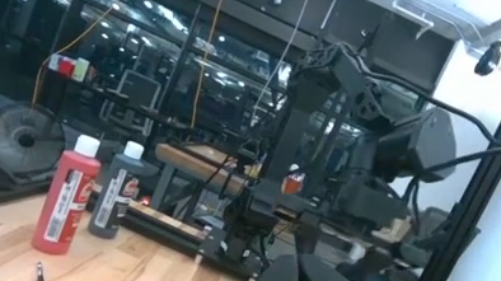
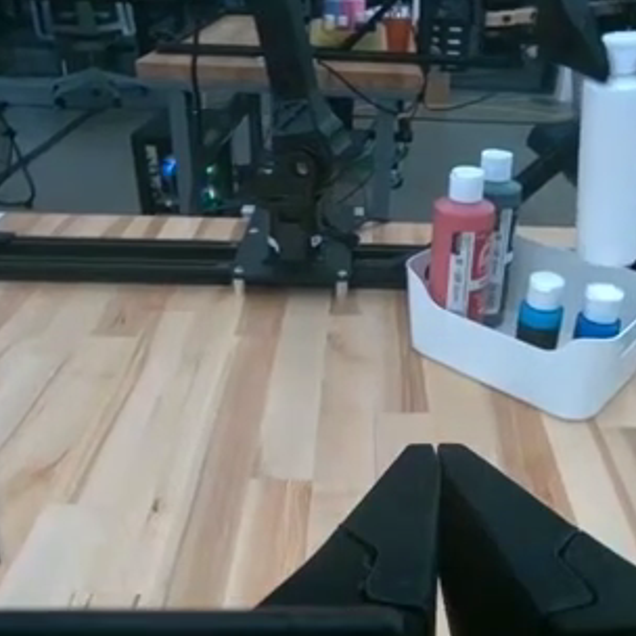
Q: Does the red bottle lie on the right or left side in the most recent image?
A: Right.
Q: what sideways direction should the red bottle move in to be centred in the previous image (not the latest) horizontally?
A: Right.
